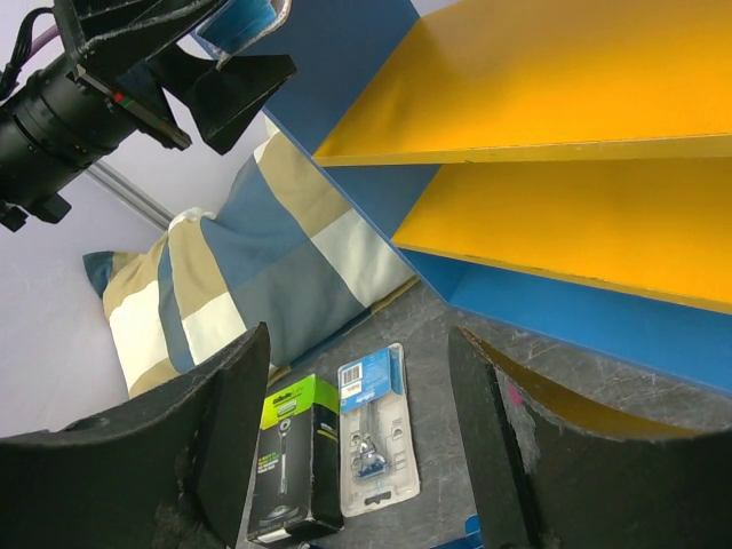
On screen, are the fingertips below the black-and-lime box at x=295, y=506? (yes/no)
No.
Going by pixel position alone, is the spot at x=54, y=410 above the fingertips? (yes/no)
No.
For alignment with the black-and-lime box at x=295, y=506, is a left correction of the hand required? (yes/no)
yes
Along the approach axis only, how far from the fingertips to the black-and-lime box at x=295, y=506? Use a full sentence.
Looking down the gripper's axis, the fingertips are behind the black-and-lime box at x=295, y=506 by 4.2 centimetres.
